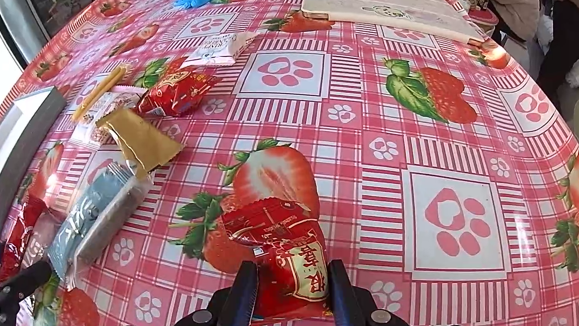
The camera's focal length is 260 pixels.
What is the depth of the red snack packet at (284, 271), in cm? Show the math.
True span ≈ 5.7 cm
Endpoints: (265, 199), (297, 318)
Span in pixels = √((297 - 265)² + (318 - 199)²) = 123 px
Distance from the camera = focal length · true span / span in pixels = 260 · 5.7 / 123 = 12.0 cm
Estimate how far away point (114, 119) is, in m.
0.17
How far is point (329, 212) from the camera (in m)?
0.14
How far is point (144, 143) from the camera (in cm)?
15.6
